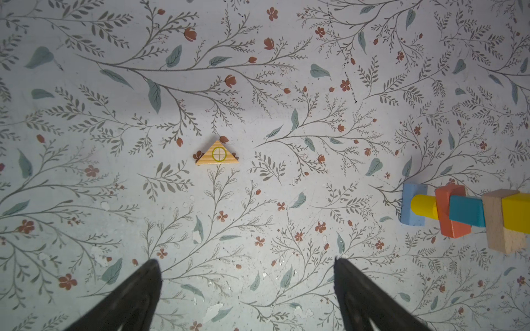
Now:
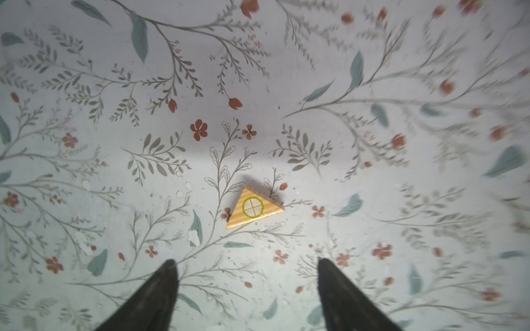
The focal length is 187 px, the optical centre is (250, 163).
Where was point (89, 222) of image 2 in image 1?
[105, 237]
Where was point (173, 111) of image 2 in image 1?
[180, 145]
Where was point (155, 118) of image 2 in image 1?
[166, 151]
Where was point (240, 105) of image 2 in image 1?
[227, 140]
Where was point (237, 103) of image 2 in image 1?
[225, 139]
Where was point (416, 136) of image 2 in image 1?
[329, 155]
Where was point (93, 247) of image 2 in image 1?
[109, 258]
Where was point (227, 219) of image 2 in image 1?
[221, 219]
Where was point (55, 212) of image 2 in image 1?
[73, 232]
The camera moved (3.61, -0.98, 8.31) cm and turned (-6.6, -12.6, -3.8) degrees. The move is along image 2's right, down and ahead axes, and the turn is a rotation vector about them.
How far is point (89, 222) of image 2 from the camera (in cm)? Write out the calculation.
In image 1: (105, 237)
Lens distortion: small
Without the rotation = (105, 237) rotated by (6.6, 12.6, 3.8) degrees = (162, 199)
Shift in x = 162 − 89 = 73 px
Pixels from centre = 162 − 250 = -88 px
Depth = (focal length × move right − pixels from centre × move ahead) / shift = (187 × 3.61 − (-88) × 8.31) / 73 = (675.07 − (-731.28)) / 73 = 1406.35 / 73 = 19.3 cm
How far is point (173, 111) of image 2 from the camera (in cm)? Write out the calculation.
In image 1: (180, 145)
Lens distortion: small
Without the rotation = (180, 145) rotated by (6.6, 12.6, 3.8) degrees = (225, 121)
Shift in x = 225 − 173 = 52 px
Pixels from centre = 225 − 250 = -25 px
Depth = (focal length × move right − pixels from centre × move ahead) / shift = (187 × 3.61 − (-25) × 8.31) / 52 = (675.07 − (-207.75)) / 52 = 882.82 / 52 = 17.0 cm
